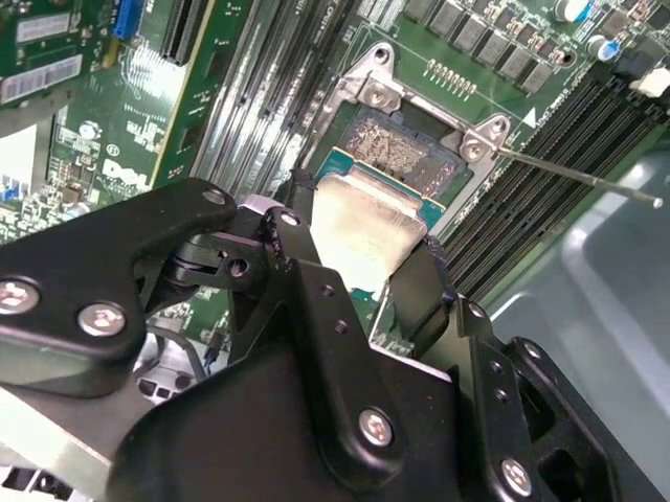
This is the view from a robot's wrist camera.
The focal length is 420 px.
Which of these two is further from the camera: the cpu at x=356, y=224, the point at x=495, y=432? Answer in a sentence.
Of the cpu at x=356, y=224 and the point at x=495, y=432, the more remote from the camera is the cpu at x=356, y=224.
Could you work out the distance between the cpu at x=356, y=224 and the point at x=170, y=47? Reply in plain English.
Straight-line distance, the cpu at x=356, y=224 to the point at x=170, y=47: 9.1 centimeters.
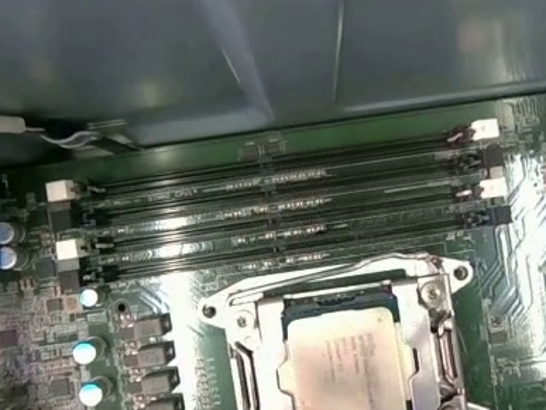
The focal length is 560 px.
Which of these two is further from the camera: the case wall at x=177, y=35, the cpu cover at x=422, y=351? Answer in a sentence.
Of the case wall at x=177, y=35 and the cpu cover at x=422, y=351, the more remote from the camera is the cpu cover.
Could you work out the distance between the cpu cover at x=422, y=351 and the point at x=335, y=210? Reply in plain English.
Straight-line distance, the cpu cover at x=422, y=351 to the point at x=335, y=210: 6.0 centimeters.
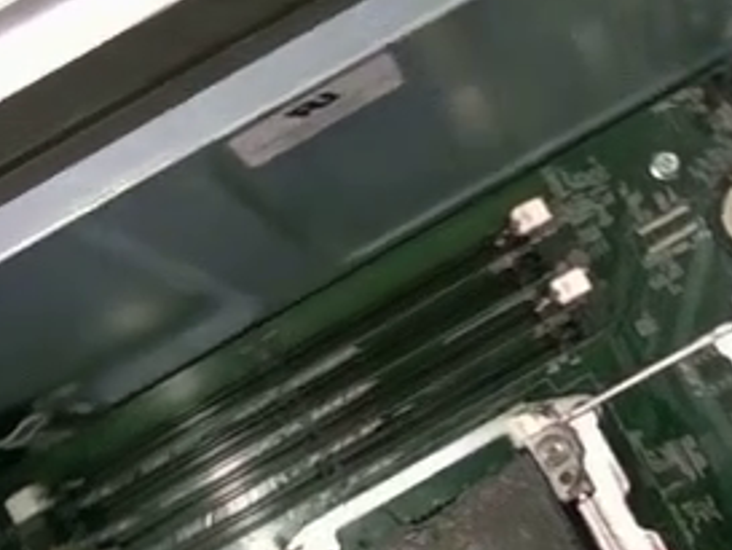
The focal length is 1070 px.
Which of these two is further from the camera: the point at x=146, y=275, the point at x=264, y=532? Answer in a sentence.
Of the point at x=146, y=275 and the point at x=264, y=532, the more remote from the camera is the point at x=264, y=532.
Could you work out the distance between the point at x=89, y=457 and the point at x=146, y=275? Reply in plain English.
Straight-line distance, the point at x=89, y=457 to the point at x=146, y=275: 9.1 centimeters.
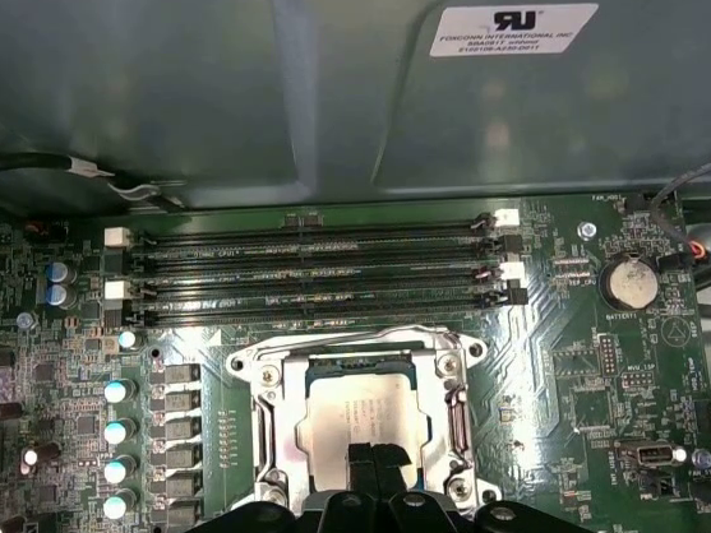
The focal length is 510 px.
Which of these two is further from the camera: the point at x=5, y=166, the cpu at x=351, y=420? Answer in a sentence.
Of the point at x=5, y=166 and the cpu at x=351, y=420, the more remote from the camera is the cpu at x=351, y=420.
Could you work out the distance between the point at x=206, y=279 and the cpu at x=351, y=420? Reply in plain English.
Straight-line distance, the point at x=206, y=279 to the cpu at x=351, y=420: 7.8 centimeters.
